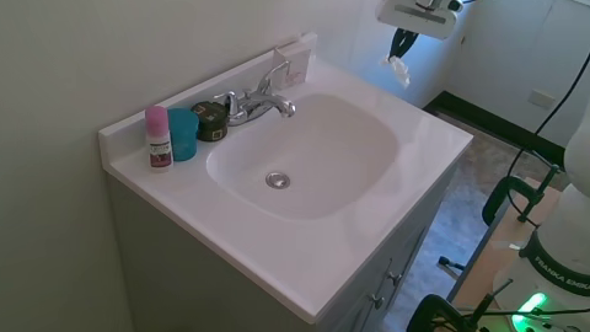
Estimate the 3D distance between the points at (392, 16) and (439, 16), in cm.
11.5
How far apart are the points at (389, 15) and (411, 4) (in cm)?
5.5
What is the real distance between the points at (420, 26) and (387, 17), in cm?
8.9
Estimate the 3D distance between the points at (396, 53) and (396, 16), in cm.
10.4
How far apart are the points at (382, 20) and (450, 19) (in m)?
0.164
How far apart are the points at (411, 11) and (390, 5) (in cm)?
5.6
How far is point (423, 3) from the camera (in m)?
1.096
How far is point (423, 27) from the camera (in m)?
1.165
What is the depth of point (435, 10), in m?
1.131
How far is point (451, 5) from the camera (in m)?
1.116
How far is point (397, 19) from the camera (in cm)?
114.3
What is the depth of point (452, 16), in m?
1.143
